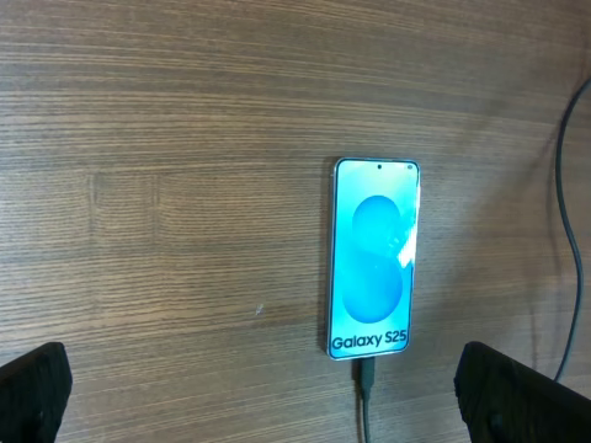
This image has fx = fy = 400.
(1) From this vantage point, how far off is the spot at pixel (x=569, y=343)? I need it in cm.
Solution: 39.9 centimeters.
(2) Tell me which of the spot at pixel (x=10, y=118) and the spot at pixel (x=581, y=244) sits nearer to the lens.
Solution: The spot at pixel (x=10, y=118).
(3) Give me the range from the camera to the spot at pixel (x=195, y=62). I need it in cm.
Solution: 24.4 centimeters.
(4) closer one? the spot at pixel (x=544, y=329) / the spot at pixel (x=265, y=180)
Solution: The spot at pixel (x=265, y=180).
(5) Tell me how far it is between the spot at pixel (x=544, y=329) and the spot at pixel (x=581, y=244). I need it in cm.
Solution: 8.9 centimeters.
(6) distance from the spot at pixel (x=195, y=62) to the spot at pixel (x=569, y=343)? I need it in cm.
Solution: 42.0 centimeters.
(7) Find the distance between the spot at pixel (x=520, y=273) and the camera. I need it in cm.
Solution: 37.1 centimeters.
